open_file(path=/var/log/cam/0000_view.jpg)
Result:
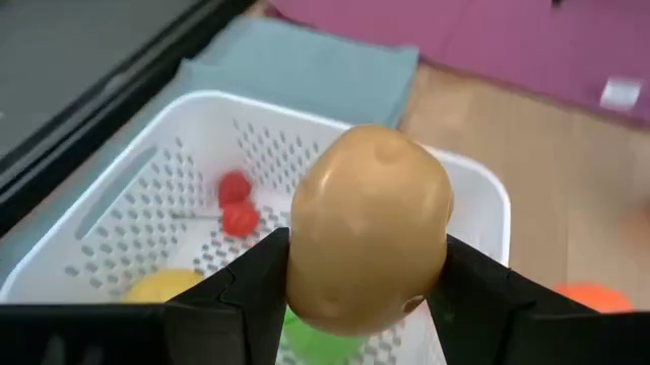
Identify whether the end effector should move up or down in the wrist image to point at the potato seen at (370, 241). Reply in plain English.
Going by the hand-eye camera, the hand must shift toward the potato seen at (370, 241) up.
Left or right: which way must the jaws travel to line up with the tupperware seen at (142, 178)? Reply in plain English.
Relative to the gripper, the tupperware seen at (142, 178) is on the left.
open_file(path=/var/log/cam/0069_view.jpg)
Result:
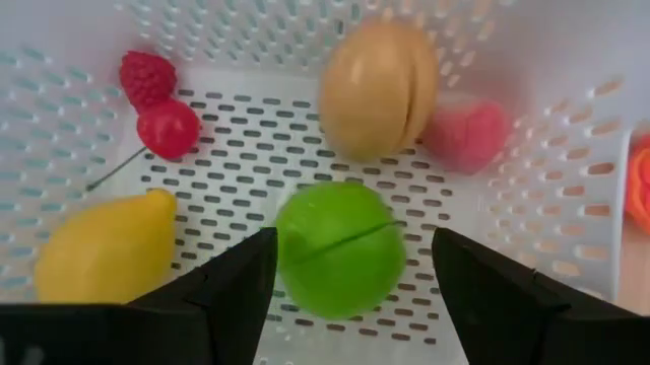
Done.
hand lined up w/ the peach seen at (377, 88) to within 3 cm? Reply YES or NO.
NO
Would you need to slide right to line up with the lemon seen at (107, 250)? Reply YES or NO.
NO
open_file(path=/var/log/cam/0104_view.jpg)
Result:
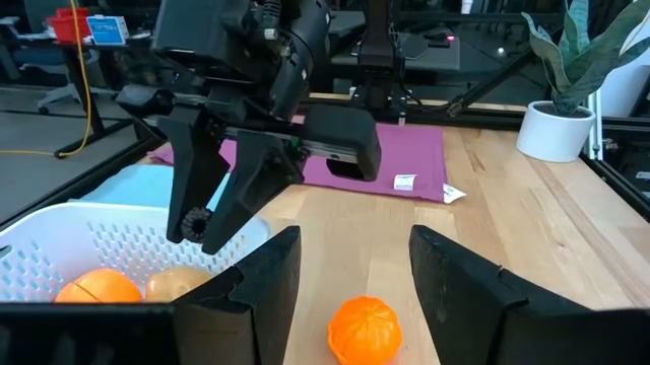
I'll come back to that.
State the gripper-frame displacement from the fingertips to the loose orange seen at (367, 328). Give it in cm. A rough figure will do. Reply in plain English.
Reaching the loose orange seen at (367, 328) means the fingers travel 2 cm right, 12 cm down and 9 cm forward.
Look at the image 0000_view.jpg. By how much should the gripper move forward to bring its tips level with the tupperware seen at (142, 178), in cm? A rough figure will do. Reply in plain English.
The approach-axis offset between the TCP and the tupperware seen at (142, 178) is 8 cm.
